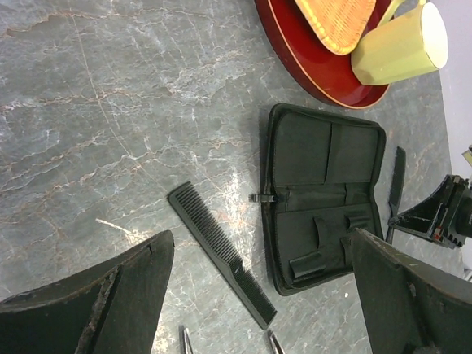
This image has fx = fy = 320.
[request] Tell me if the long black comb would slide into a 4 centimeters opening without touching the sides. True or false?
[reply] True
